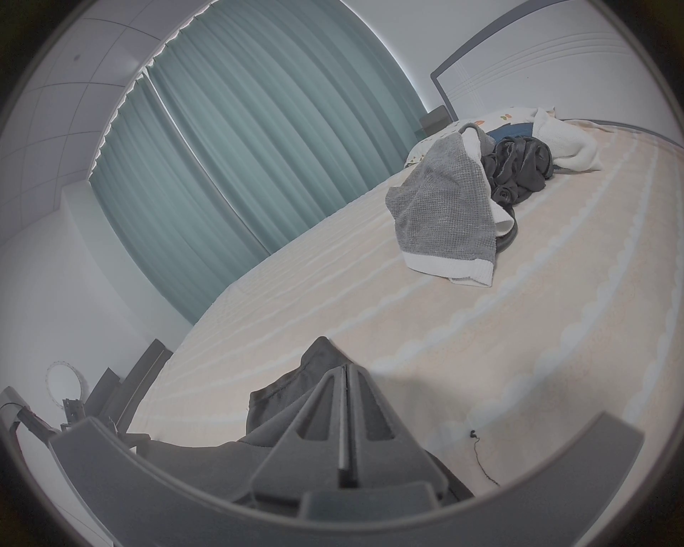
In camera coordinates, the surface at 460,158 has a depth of 0.158 metres.
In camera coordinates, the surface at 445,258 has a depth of 0.196 metres.
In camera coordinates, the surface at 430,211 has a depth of 0.209 metres.
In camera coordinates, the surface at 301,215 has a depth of 1.437 metres.
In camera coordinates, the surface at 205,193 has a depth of 1.311 metres.
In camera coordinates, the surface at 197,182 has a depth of 1.255 metres.
